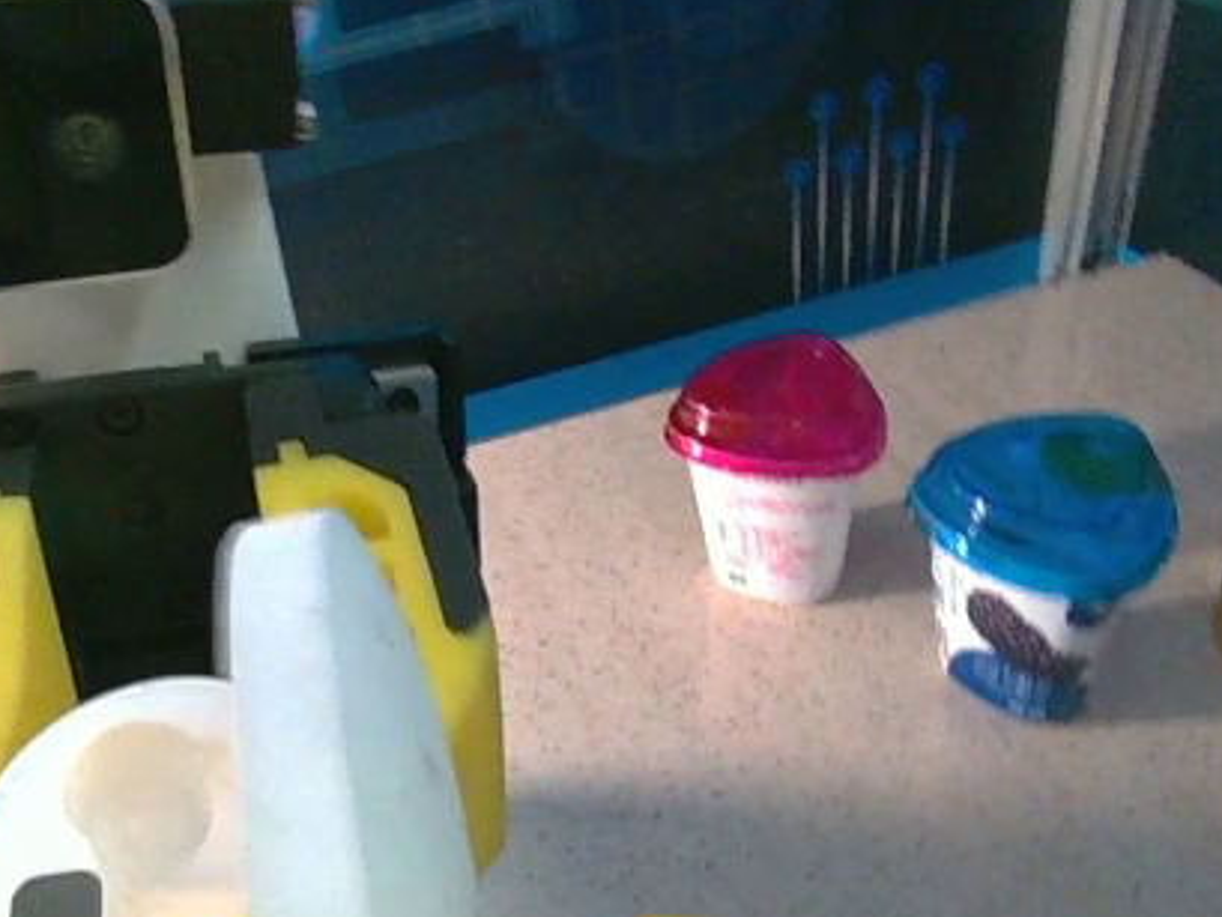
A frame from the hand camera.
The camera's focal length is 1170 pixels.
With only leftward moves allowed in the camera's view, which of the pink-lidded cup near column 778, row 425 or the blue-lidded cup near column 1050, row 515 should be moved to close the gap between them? the blue-lidded cup
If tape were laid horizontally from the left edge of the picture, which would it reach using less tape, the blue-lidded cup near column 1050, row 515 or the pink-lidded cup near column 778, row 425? the pink-lidded cup
